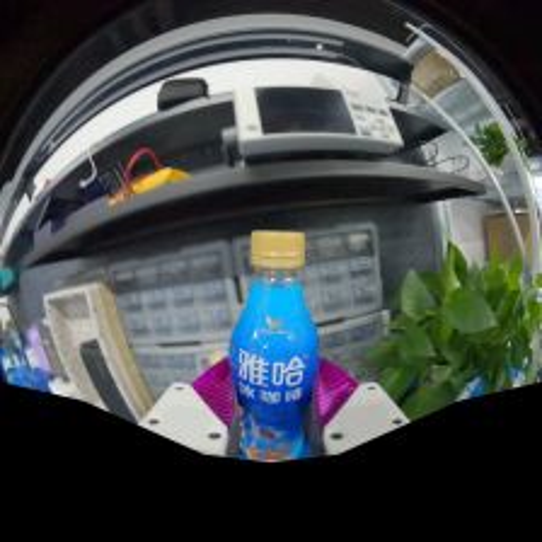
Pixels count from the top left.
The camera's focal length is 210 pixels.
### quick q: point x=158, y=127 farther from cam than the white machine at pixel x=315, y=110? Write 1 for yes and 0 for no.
1

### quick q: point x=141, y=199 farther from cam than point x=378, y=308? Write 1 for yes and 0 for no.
0

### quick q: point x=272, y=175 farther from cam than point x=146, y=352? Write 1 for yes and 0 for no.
0

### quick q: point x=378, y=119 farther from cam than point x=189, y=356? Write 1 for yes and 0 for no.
0

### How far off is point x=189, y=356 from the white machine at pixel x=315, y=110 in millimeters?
467mm.

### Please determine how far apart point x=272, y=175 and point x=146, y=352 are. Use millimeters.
426mm.

